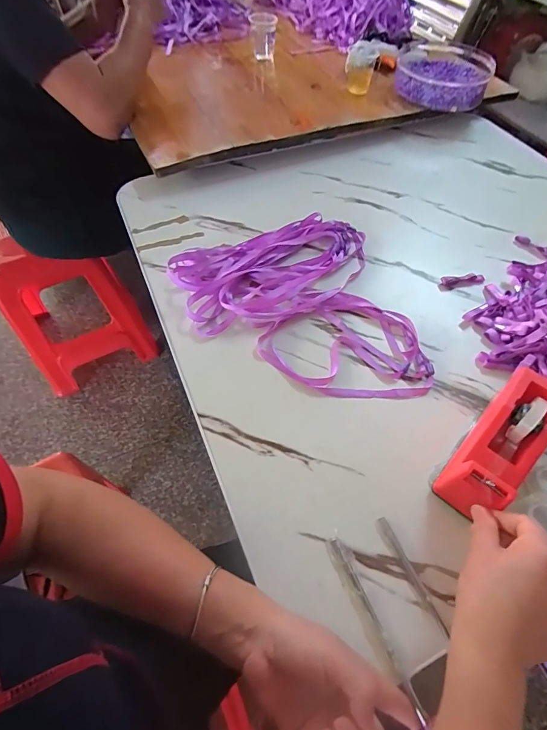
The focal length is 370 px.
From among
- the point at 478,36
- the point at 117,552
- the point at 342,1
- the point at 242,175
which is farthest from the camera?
the point at 478,36

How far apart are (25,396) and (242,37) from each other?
1274mm

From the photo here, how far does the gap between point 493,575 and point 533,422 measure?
0.144 metres

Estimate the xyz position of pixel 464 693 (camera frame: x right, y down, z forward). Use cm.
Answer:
(11.6, 20.0, 20.0)

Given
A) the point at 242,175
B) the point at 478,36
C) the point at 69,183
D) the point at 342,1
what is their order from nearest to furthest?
the point at 242,175
the point at 69,183
the point at 342,1
the point at 478,36

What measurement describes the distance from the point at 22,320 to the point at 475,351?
1.200m

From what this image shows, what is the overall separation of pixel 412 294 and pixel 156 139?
64.2 centimetres

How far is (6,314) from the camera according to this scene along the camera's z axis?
1.131 metres

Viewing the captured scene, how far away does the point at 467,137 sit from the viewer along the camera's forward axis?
2.501 ft

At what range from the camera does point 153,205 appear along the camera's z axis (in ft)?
2.221

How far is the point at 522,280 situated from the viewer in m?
0.519

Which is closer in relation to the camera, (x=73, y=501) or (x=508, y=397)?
(x=73, y=501)

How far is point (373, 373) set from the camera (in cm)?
43.9

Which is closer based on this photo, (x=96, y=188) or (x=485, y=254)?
(x=485, y=254)

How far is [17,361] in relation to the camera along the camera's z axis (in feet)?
4.668

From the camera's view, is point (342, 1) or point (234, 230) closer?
point (234, 230)

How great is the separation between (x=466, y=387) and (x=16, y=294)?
1161mm

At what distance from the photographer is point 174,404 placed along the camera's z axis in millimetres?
1278

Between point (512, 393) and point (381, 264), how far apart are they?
290 mm

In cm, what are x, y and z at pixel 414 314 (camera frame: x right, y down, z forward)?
(19.9, -6.8, 50.1)

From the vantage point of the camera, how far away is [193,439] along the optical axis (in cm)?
120.0

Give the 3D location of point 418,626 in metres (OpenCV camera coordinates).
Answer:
(0.122, 0.219, 0.284)

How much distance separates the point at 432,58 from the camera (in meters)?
0.866
